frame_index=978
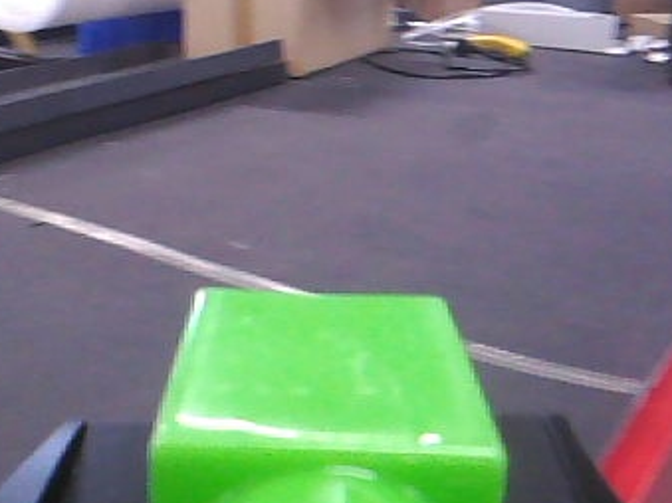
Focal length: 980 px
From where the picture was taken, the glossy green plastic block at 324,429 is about 0.10 m away.
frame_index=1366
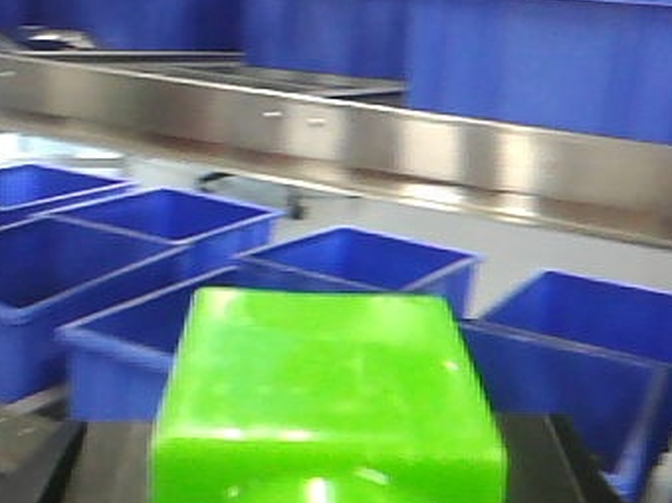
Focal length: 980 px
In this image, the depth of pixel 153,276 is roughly 1.77 m.
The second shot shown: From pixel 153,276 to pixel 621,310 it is 0.93 m.
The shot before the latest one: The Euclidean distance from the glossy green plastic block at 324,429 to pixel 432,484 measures 0.01 m.
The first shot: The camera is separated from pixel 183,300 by 0.90 m.
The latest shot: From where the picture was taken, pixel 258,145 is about 1.15 m away.
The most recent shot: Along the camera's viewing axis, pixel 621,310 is 2.00 m out.
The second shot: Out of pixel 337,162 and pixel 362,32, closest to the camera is pixel 337,162.
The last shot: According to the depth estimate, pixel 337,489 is 0.09 m from the camera.
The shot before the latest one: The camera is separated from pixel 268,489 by 0.09 m.
